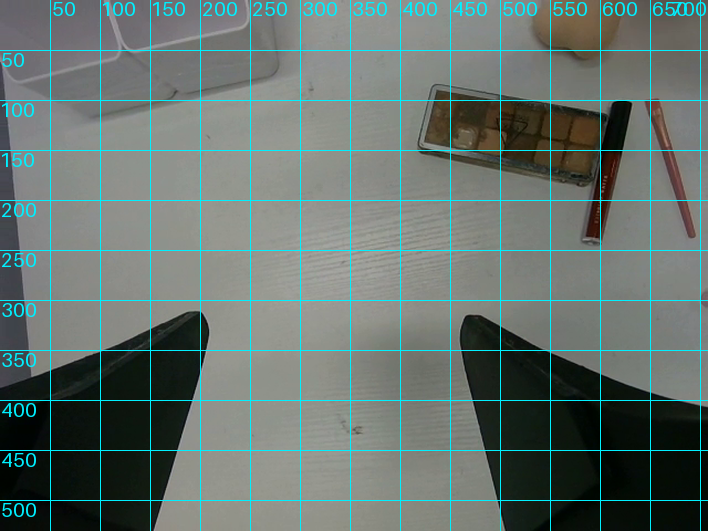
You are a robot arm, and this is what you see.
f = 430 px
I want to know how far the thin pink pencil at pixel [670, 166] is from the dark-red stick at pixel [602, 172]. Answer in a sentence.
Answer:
The distance is about 0.048 meters.
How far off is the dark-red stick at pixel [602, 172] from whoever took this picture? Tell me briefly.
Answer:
Approximately 0.306 meters.
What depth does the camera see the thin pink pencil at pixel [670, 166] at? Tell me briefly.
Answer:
Approximately 0.304 meters.
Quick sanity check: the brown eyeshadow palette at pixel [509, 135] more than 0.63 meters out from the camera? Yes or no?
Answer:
No.
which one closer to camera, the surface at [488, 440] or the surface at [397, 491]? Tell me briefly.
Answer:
the surface at [488, 440]
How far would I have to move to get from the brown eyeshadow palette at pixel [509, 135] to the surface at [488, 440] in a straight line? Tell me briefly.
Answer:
roughly 0.259 meters
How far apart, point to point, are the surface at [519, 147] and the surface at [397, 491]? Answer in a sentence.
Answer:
It's about 0.273 meters.
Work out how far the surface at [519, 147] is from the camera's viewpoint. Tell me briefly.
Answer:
Estimated at 0.317 meters.
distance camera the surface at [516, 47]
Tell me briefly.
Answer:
Estimated at 0.326 meters.
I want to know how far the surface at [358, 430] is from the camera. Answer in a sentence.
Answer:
It's 0.332 meters away.
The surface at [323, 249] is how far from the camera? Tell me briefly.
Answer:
0.343 meters or so.
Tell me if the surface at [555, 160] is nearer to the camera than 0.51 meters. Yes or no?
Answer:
Yes.
